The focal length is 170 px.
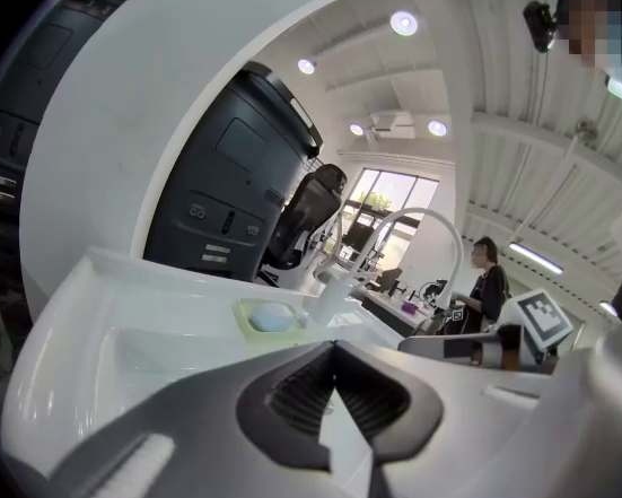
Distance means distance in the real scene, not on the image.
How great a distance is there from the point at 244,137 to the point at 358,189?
661.8 centimetres

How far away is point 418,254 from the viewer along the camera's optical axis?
14.197 ft

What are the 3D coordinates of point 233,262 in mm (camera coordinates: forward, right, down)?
(653, -311, 51)

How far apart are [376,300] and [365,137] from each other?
22.274 ft

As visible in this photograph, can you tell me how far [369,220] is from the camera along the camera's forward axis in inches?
225.13

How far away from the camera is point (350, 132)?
19.636ft

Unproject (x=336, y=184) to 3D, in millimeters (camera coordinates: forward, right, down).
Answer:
(1185, 182, -468)

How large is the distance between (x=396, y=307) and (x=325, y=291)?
104.2cm

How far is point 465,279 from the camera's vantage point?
3163 millimetres

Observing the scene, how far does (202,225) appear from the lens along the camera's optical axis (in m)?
0.504

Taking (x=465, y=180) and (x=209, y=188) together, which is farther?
(x=465, y=180)

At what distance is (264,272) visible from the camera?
1424mm

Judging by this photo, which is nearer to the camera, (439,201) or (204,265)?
(204,265)

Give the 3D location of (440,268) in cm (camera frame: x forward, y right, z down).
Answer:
(380.2, 347.9, 47.8)

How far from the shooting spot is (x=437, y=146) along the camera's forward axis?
4012mm

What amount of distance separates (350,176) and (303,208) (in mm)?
6279

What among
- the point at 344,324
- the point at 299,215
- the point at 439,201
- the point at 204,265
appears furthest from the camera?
the point at 439,201

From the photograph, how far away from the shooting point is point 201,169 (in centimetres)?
43.4

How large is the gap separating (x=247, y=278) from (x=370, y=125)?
6.659 m

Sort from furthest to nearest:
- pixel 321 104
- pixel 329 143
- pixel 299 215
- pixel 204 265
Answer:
pixel 329 143 > pixel 321 104 > pixel 299 215 > pixel 204 265

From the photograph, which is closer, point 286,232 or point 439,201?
point 286,232

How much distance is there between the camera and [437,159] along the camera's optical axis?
3.967 meters

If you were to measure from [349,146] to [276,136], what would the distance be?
23.161 ft
